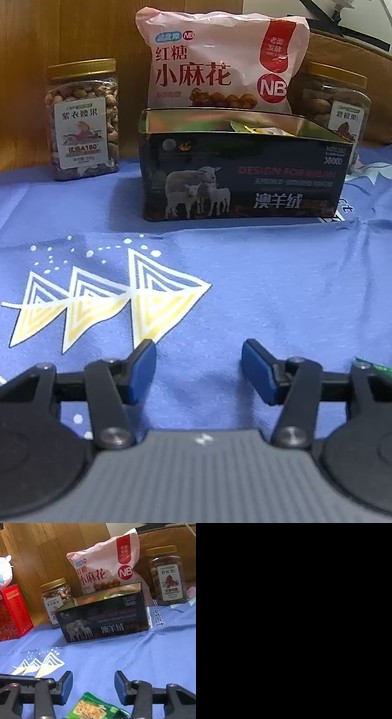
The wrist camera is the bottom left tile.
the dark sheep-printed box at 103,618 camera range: 335mm.
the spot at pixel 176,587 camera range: 393mm.
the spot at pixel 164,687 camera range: 172mm.
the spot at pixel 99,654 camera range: 285mm.
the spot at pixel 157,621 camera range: 344mm.
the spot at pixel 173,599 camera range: 409mm.
